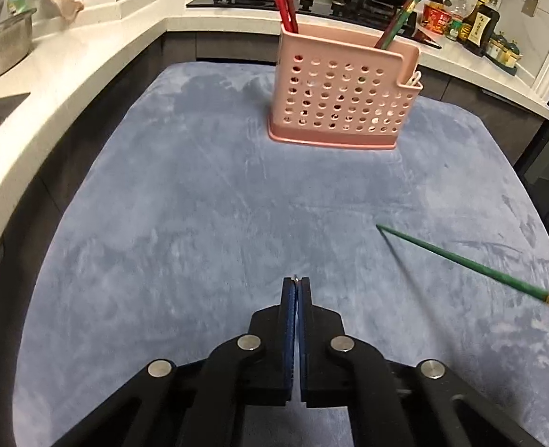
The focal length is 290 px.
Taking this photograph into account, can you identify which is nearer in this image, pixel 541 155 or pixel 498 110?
pixel 498 110

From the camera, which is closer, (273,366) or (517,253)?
(273,366)

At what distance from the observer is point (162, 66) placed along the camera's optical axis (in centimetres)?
65.0

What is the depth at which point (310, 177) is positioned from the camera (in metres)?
0.33

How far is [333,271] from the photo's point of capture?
0.27 meters

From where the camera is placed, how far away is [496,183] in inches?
14.92

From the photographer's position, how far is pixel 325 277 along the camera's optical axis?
261mm

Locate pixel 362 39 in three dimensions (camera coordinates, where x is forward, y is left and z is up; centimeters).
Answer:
(30.0, -10.8, 23.2)

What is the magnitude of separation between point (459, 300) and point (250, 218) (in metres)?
0.24

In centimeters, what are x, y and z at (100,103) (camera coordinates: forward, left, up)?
(39.9, 30.3, 19.8)

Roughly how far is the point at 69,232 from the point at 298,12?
73.5 cm

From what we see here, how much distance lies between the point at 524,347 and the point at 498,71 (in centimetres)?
102.5

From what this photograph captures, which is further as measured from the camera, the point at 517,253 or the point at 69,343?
the point at 517,253

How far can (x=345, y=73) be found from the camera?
28.4 centimetres

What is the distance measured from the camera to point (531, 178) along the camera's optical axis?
89.2 centimetres

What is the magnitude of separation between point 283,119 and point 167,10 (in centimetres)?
58.2

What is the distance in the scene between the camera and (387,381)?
0.202ft
